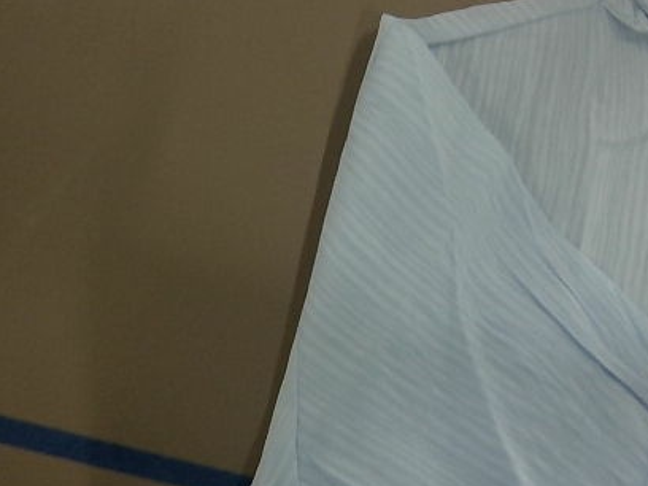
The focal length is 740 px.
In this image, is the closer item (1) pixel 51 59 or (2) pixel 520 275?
(1) pixel 51 59

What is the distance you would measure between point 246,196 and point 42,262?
0.296 ft

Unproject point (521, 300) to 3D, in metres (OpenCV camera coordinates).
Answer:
(0.090, 0.026, 0.341)

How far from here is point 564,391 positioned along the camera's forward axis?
335 millimetres

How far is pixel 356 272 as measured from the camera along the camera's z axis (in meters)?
0.328

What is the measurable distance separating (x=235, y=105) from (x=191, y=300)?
0.092m

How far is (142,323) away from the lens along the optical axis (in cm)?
30.4

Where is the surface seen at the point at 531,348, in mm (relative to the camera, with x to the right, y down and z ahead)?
(93, 48, 337)

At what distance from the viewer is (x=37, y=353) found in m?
0.293

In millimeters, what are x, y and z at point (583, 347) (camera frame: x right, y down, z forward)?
(118, 47, 342)

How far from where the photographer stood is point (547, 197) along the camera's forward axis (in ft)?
1.168

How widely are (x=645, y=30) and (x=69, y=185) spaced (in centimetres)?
29.7

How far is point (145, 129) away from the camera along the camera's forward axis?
0.324m

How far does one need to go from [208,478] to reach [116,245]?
0.337ft

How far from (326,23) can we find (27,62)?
138 mm

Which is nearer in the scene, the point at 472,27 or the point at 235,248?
the point at 235,248

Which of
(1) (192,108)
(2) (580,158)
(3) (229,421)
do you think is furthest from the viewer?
(2) (580,158)

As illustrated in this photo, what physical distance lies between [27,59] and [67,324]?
119 millimetres

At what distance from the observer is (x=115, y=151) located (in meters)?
0.318

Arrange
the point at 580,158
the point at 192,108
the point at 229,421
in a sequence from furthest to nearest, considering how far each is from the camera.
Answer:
the point at 580,158 > the point at 192,108 > the point at 229,421

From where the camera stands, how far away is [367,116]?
0.346 meters

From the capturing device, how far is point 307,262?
32.5cm

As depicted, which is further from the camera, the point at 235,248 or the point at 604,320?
the point at 604,320
